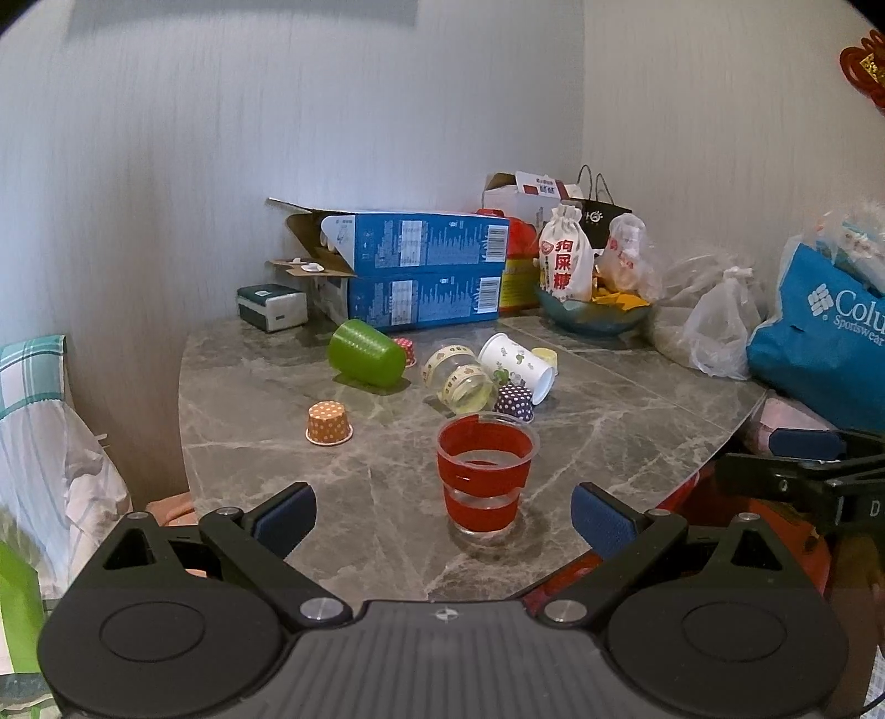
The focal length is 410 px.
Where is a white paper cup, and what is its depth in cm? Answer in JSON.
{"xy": [502, 355], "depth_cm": 47.3}
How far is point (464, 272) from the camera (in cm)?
71.3
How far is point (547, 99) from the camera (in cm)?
93.7
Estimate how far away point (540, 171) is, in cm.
103.2
